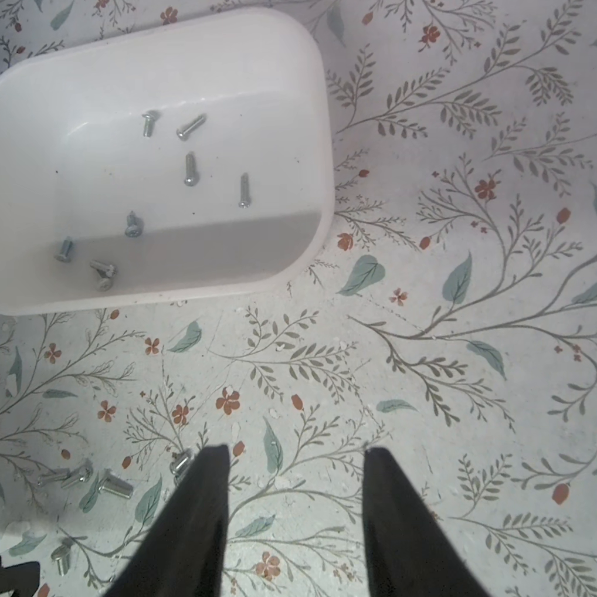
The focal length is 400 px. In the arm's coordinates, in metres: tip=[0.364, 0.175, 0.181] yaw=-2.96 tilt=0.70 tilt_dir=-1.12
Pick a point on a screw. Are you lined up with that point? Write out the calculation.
Screw: pixel (245, 179)
Spot straight below the gripper: (350, 387)
Gap right in the picture ≈ -0.074 m
Gap up in the picture ≈ 0.136 m
Picture right, in the arm's axes = (cos(yaw), sin(yaw)) = (cos(-2.96), sin(-2.96)) = (-0.984, -0.181)
Picture up, in the arm's axes = (-sin(yaw), cos(yaw)) = (0.181, -0.984)
Move = gap right · picture right + gap up · picture up = -0.074 · (-0.984, -0.181) + 0.136 · (0.181, -0.984) = (0.097, -0.120) m
Target = tip + move = (0.364, 0.175) + (0.097, -0.120) = (0.461, 0.055) m
Length of the move = √(0.097² + (-0.120)²) = 0.154 m
Lined up (within 0.02 m)? 0.154 ≥ 0.02, so no
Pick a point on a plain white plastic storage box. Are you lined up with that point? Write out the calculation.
Plain white plastic storage box: pixel (65, 168)
Spot straight below the gripper: (350, 387)
Gap right in the picture ≈ -0.230 m
Gap up in the picture ≈ 0.156 m
Picture right, in the arm's axes = (cos(yaw), sin(yaw)) = (cos(-2.96), sin(-2.96)) = (-0.984, -0.181)
Picture up, in the arm's axes = (-sin(yaw), cos(yaw)) = (0.181, -0.984)
Move = gap right · picture right + gap up · picture up = -0.230 · (-0.984, -0.181) + 0.156 · (0.181, -0.984) = (0.255, -0.112) m
Target = tip + move = (0.364, 0.175) + (0.255, -0.112) = (0.619, 0.063) m
Length of the move = √(0.255² + (-0.112)²) = 0.279 m
Lined up (within 0.02 m)? 0.279 ≥ 0.02, so no
